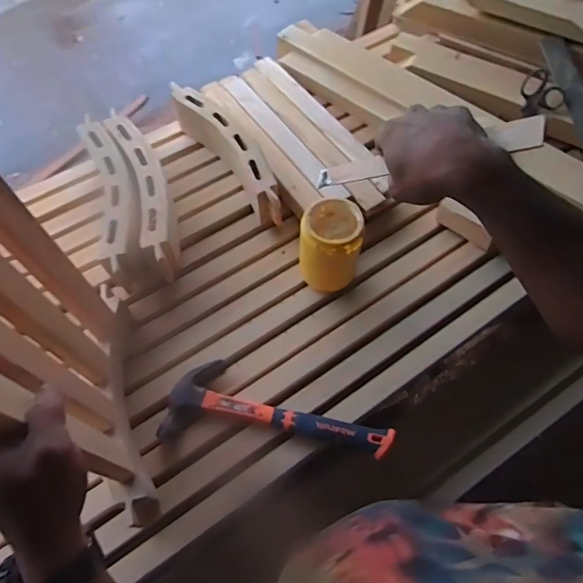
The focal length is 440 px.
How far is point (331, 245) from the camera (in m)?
0.666
